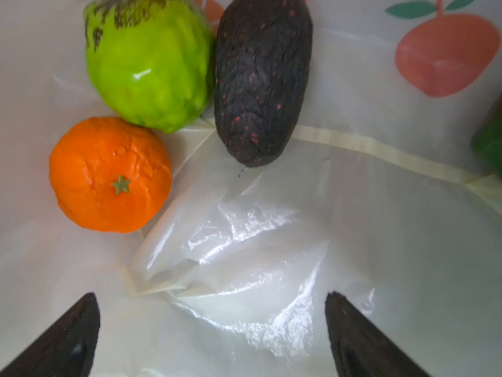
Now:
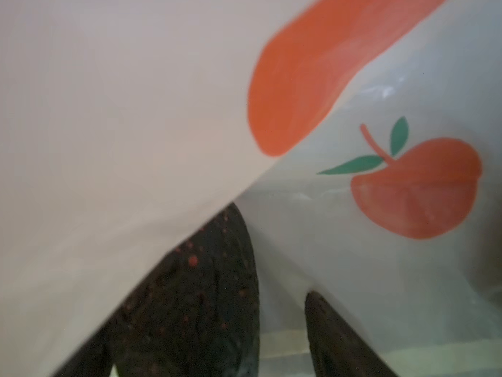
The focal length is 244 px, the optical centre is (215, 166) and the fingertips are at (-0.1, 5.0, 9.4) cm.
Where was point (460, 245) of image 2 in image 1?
[451, 109]
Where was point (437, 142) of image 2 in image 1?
[477, 19]
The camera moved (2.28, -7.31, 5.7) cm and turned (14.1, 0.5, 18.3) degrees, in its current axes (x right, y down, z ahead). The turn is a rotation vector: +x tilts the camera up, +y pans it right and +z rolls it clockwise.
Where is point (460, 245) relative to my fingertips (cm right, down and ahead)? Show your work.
In image 1: (451, 109)
Lens distortion: small
With the camera's turn undone = (451, 109) rotated by (-14.1, -0.5, -18.3) degrees = (414, 104)
Disparity in y = 104 − 245 = -141 px
Pixels from centre = 104 − 166 = -62 px
Depth = (focal length × move down − pixels from centre × move ahead) / disparity = (244 × (-7.31) − (-62) × 5.7) / (-141) = (-1783.64 − (-353.4)) / (-141) = -1430.24 / (-141) = 10.1 cm
Right of the camera ≈ 10.2 cm
Down from the camera ≈ 3.1 cm
From the fingertips = (right, down, depth) − fingertips = (10.2, 3.1, 10.1) − (-0.1, 5.0, 9.4) = (10.3, -1.9, 0.7) cm
Between the fingers? no
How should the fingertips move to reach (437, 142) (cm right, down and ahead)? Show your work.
In image 1: (477, 19)
Lens distortion: small, but non-square pixels can throw off triangulation
Depth by eye ≈ 9.8 cm
Right of the camera = (x − centre x) × depth / focal length = (437 − 215) × 9.8 / 244 = 8.9 cm
Down from the camera = (y − centre y) × depth / focal length = (142 − 166) × 9.8 / 244 = -1.0 cm
From the fingertips = (right, down, depth) − fingertips = (8.9, -1.0, 9.8) − (-0.1, 5.0, 9.4) = (9.0, -6.0, 0.4) cm
Between the fingers? no
